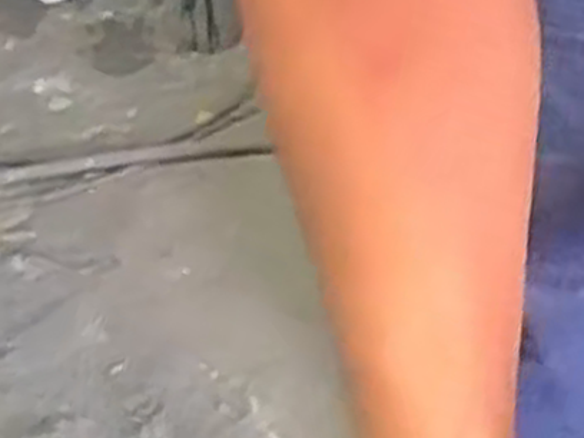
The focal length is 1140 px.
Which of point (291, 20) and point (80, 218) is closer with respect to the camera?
point (291, 20)

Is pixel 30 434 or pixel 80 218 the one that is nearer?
pixel 30 434

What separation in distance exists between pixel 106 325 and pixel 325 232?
77.8cm

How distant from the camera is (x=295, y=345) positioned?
1059 millimetres

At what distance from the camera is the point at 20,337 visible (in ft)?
3.685

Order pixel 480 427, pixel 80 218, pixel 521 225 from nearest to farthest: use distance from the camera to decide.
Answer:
pixel 480 427 < pixel 521 225 < pixel 80 218

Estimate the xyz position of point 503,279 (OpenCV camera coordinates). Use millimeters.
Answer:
(68, 20, 369)

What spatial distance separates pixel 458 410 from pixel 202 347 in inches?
29.79

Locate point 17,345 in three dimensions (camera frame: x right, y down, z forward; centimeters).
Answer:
(-26.8, 12.4, 111.5)

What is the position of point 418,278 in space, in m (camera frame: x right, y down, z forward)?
(0.039, 0.018, 0.352)

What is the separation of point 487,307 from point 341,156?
0.066m

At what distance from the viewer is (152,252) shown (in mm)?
1181

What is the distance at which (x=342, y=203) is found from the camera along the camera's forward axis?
0.367m

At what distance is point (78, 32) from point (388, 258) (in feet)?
3.901

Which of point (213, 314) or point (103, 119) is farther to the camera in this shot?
point (103, 119)

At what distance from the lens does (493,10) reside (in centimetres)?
37.1

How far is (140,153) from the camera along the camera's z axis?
4.289ft

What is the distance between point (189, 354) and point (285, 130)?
28.67 inches

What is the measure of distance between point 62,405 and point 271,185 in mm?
321

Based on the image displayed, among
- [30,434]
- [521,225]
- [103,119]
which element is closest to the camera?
[521,225]

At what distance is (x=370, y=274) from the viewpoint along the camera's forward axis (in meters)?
0.361

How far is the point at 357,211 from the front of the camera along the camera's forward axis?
0.363 m

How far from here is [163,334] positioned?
3.635 ft
